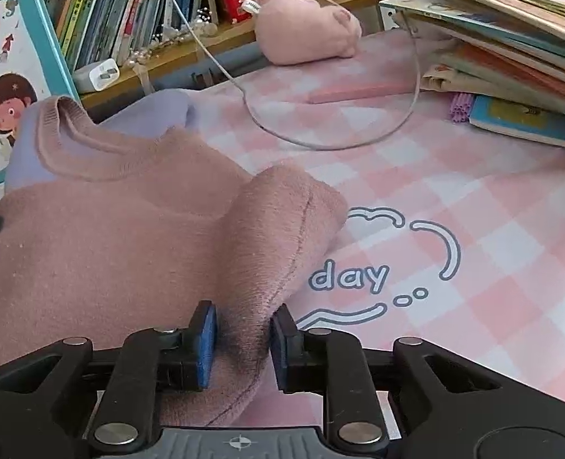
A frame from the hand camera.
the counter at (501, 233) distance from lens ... 185 mm
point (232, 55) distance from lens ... 438 mm
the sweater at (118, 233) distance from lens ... 191 mm
